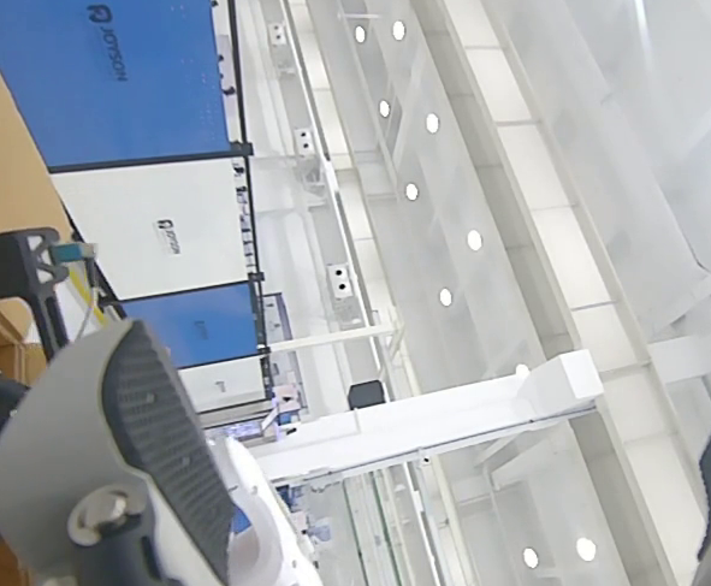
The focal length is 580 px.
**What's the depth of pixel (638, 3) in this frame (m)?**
4.484 m.

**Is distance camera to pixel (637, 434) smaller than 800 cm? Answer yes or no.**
Yes.

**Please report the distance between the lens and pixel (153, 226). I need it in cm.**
377.4 cm.

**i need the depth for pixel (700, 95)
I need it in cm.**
412.0 cm.

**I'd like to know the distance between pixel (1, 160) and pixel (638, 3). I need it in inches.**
207.1 in.

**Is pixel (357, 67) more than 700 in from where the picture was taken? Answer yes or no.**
No.

